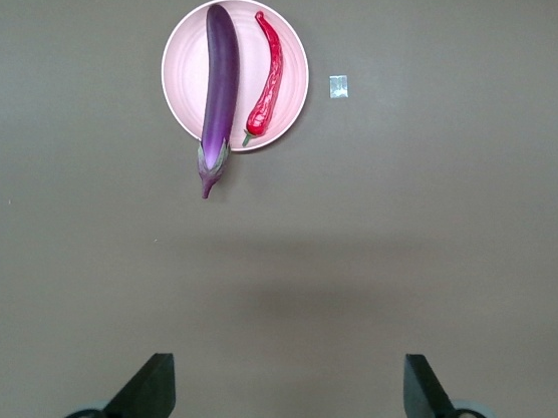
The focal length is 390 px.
What is the distance that the fingertips are from the thin curved red chili pepper? [mm] A rough figure will do.
approx. 423 millimetres
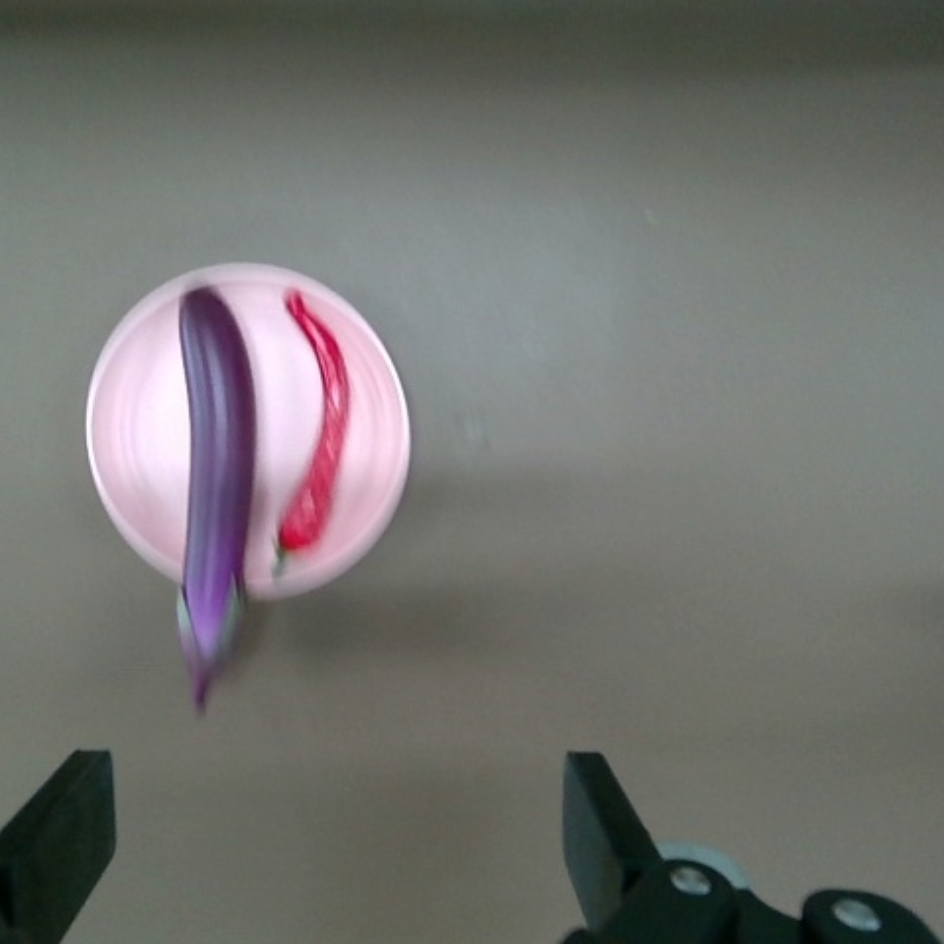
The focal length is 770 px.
What is the distance that the fingertips are from the pink plate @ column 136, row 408? [mm] A rough figure will do.
approx. 365 millimetres
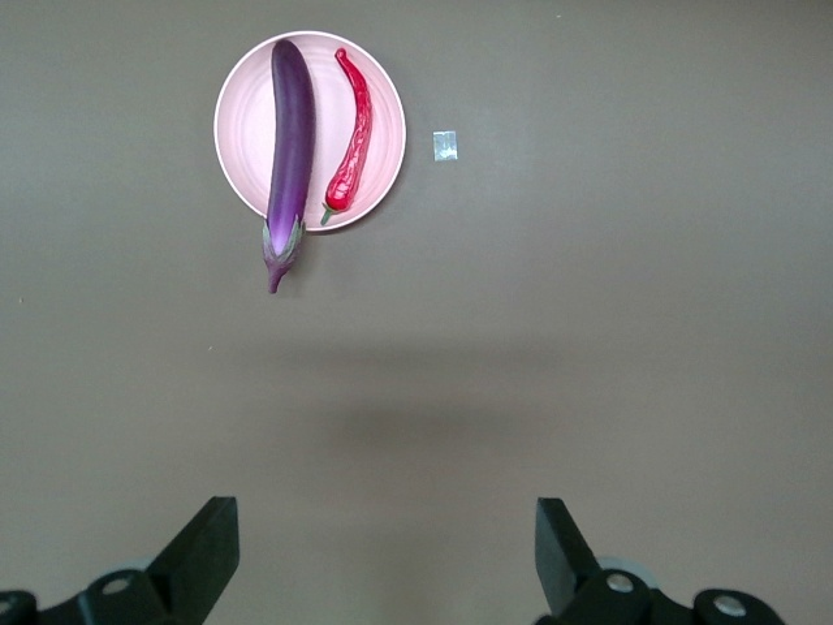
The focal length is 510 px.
What is the distance that the fingertips are from the thin curved red chili pepper? [mm] A rough figure will do.
approx. 424 millimetres
